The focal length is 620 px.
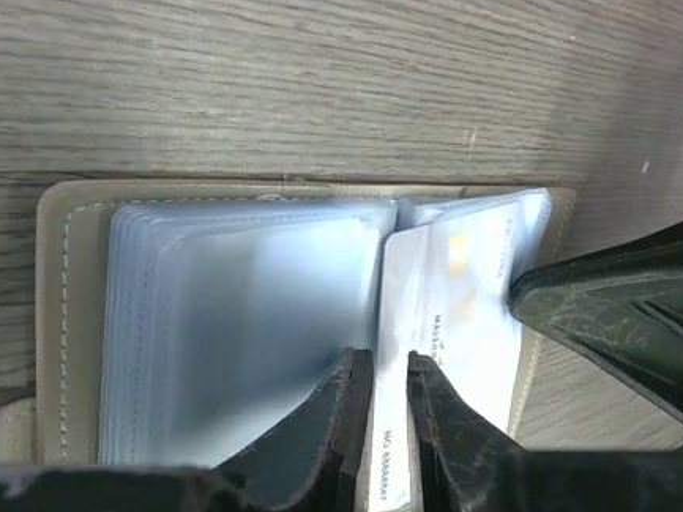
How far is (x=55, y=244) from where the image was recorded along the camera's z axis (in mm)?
110

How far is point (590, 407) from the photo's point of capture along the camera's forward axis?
0.276 m

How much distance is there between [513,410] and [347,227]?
12.7cm

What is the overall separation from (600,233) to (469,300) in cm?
8.2

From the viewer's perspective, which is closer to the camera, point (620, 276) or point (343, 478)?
point (343, 478)

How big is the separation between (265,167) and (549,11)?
0.303ft

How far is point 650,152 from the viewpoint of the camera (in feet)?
0.737

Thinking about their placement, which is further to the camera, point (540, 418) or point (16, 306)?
point (540, 418)

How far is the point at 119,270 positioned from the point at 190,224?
1.4cm

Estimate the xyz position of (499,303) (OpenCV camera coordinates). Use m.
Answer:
(0.048, 0.014, 0.183)

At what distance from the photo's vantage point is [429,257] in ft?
0.507

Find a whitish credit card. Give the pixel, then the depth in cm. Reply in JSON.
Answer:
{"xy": [447, 328], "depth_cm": 17.0}

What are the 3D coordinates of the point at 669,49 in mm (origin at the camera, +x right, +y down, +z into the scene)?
(113, -72, 208)

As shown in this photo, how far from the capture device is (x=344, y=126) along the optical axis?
0.452ft

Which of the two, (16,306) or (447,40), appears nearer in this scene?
(16,306)

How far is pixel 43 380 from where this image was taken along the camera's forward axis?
0.380ft

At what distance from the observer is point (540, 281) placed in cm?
17.7

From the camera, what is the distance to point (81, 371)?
0.120 m
